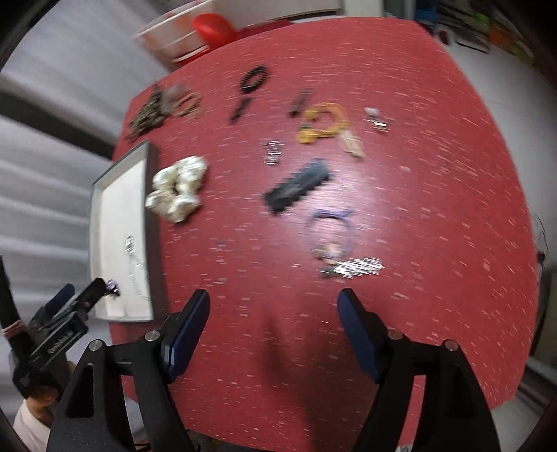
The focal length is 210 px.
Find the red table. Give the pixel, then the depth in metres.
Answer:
[418, 174], 0.189 metres

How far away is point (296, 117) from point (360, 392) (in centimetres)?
33.9

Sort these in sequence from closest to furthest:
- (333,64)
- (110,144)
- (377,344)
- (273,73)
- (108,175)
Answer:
(377,344), (333,64), (273,73), (108,175), (110,144)

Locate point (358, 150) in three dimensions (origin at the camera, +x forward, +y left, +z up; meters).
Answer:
(0.213, -0.096, 0.097)

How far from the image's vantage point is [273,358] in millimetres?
213

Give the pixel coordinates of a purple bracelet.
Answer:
(331, 233)

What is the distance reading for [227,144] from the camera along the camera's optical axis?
0.269 metres

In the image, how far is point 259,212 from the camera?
240mm

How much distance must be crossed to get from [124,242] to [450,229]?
0.472 metres

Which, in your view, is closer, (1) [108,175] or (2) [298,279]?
(2) [298,279]

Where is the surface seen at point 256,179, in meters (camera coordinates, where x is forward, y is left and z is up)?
(0.248, 0.019, 0.067)

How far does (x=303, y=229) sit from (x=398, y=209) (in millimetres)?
105

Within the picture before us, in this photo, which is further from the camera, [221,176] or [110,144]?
[110,144]

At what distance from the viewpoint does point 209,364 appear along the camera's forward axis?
23.6 cm

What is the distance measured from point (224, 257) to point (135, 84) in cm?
91.4

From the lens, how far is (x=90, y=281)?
30.3 centimetres

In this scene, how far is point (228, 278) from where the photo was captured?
24.2cm

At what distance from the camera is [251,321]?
22.7cm

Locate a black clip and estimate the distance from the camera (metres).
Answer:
[299, 186], 0.223 metres

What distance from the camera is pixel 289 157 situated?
0.238 metres

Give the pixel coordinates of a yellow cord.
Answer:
[324,123]
